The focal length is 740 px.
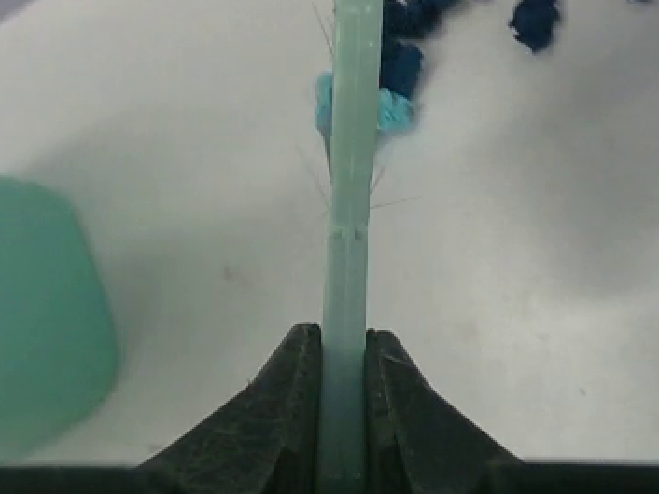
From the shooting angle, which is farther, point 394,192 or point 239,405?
point 394,192

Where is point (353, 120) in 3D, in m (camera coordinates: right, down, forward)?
(0.005, -0.026, 0.150)

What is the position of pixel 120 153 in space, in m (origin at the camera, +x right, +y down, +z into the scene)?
(-0.145, -0.065, 0.516)

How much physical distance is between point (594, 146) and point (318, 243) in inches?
6.42

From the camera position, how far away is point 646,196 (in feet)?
1.115

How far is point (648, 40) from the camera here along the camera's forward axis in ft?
1.127

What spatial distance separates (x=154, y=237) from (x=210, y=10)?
154 mm

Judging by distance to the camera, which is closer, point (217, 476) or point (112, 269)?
point (217, 476)

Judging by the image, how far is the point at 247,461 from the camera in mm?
81

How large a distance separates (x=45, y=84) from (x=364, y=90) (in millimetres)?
473

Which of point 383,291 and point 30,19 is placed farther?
point 30,19

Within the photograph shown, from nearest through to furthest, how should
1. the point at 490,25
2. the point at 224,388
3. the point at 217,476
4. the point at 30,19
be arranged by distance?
the point at 217,476
the point at 490,25
the point at 224,388
the point at 30,19

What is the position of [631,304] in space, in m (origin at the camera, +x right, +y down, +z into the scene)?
(0.143, 0.027, 0.340)

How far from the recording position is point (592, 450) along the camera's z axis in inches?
13.57

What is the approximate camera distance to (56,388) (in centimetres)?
46.1

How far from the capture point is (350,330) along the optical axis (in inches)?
5.30

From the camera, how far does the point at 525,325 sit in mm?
366

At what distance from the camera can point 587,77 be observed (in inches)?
14.07

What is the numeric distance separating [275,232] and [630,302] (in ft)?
0.680

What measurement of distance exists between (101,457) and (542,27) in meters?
0.394

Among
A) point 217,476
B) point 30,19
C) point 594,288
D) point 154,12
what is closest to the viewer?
point 217,476

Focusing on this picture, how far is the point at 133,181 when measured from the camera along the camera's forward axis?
0.508m

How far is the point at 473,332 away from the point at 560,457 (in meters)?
0.075
